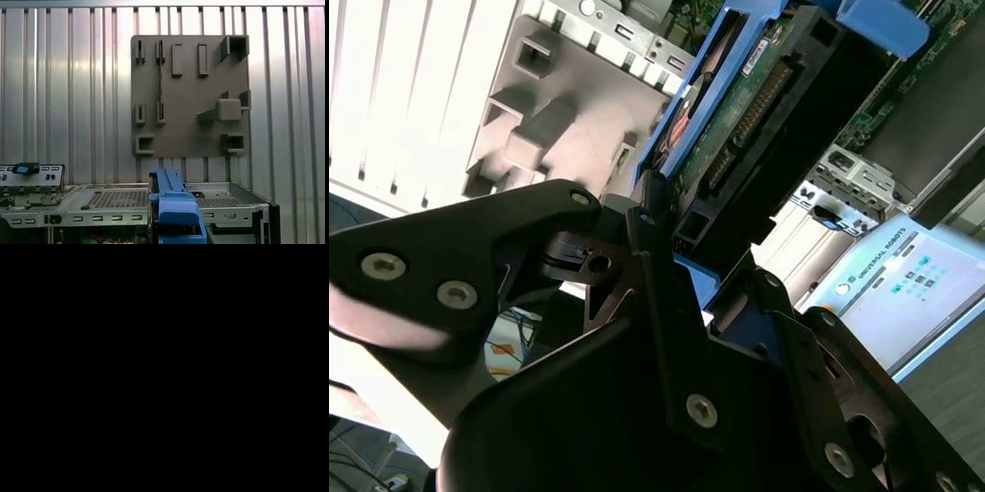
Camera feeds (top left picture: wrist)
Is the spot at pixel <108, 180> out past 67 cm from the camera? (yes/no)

no

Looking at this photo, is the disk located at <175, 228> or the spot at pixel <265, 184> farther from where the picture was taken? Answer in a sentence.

The spot at pixel <265, 184> is further.

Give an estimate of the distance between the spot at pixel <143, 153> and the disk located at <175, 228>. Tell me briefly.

About 35.5 cm.

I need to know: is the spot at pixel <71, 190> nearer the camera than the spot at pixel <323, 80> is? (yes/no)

yes

